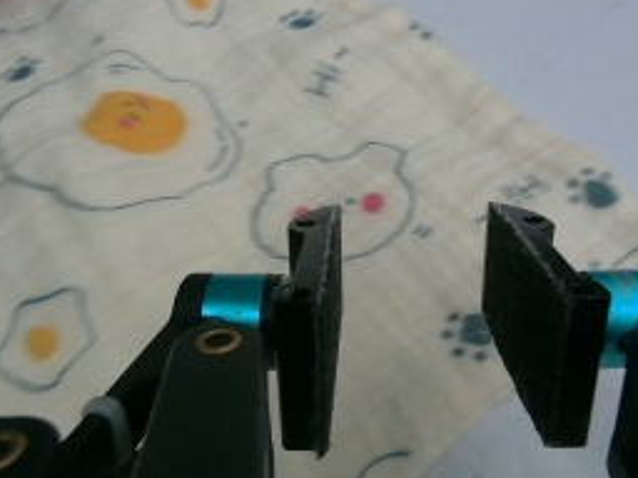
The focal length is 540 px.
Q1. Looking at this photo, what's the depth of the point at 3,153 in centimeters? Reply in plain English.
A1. The z-distance from the camera to the point at 3,153 is 20.6 centimetres.

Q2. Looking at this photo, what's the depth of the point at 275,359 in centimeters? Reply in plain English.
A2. The z-distance from the camera to the point at 275,359 is 7.8 centimetres.

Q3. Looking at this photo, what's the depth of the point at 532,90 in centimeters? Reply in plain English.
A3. The z-distance from the camera to the point at 532,90 is 19.9 centimetres.

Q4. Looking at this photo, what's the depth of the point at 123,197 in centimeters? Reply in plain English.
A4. The z-distance from the camera to the point at 123,197 is 18.9 centimetres.

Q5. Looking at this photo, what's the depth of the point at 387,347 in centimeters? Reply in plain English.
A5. The z-distance from the camera to the point at 387,347 is 15.1 centimetres.

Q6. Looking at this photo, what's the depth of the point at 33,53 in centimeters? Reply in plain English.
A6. The z-distance from the camera to the point at 33,53 is 23.7 centimetres.

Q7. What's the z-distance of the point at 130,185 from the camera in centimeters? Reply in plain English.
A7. The image puts the point at 130,185 at a depth of 19.2 centimetres.

